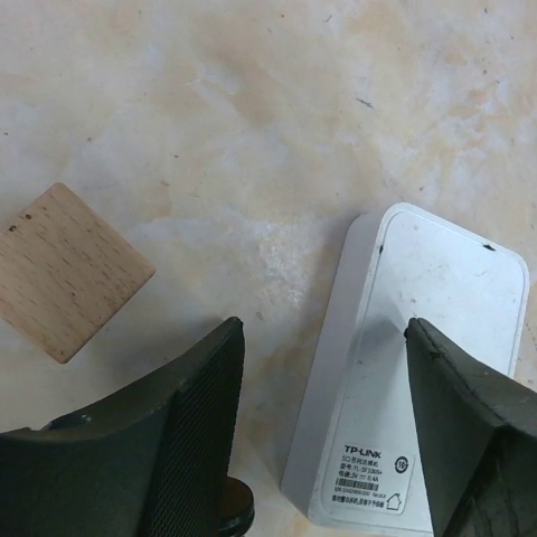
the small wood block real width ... 2.9cm
